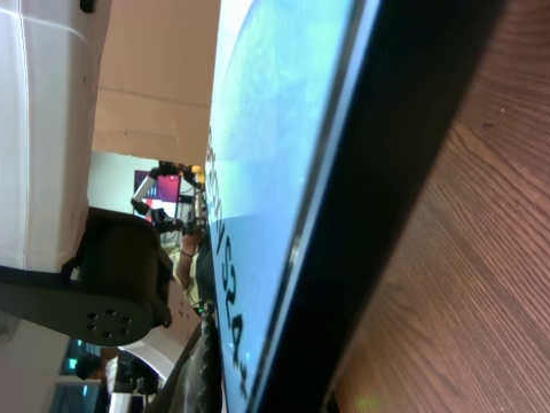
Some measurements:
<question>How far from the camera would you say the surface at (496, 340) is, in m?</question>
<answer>Roughly 0.285 m</answer>
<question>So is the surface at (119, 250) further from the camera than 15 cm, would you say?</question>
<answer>Yes</answer>
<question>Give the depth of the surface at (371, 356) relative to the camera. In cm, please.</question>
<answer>Roughly 43.1 cm</answer>
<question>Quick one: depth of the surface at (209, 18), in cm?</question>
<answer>Roughly 73.0 cm</answer>
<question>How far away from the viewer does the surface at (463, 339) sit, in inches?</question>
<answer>Roughly 12.3 in</answer>
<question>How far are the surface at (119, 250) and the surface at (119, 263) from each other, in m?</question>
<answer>Roughly 0.012 m</answer>
